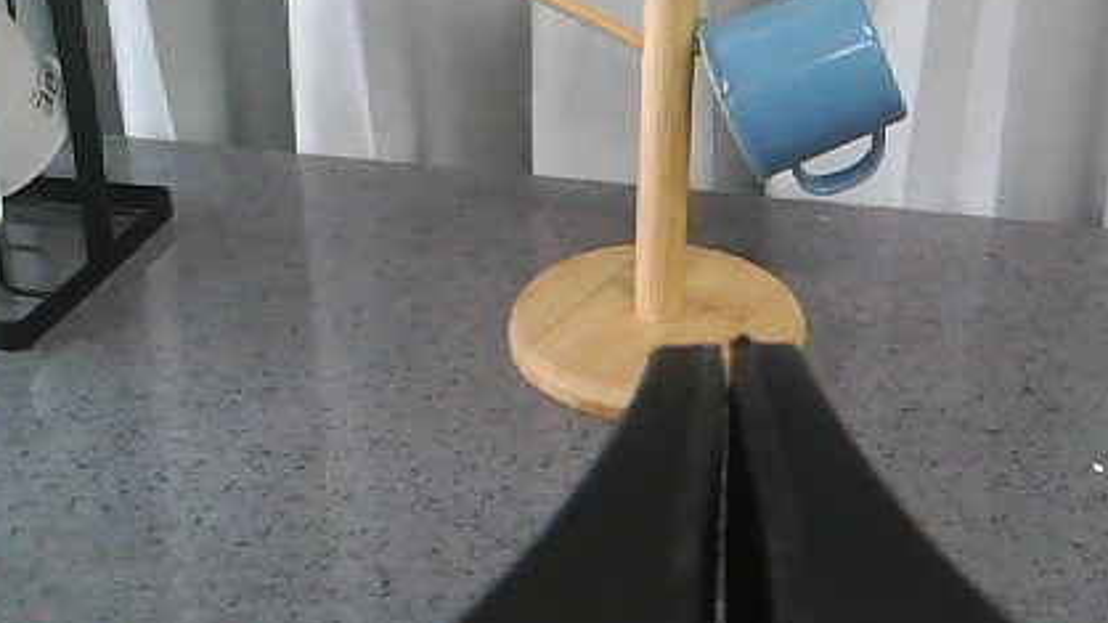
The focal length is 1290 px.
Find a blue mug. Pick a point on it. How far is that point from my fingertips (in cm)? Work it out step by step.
Where the fingertips would meet: at (745, 478), depth ≈ 11.7 cm
Blue mug: at (796, 67), depth ≈ 50.4 cm
Ahead = object depth − fingertip depth = 50.4 − 11.7 = 38.7 cm
Right of the fingertips ≈ 2.2 cm
Down from the fingertips ≈ -5.5 cm
Straight-line distance = √(ahead² + right² + down²) = √(38.7² + 2.2² + (-5.5)²) = 39.2 cm
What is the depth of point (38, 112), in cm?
55.1
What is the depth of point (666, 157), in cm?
54.4
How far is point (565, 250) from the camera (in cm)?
64.6
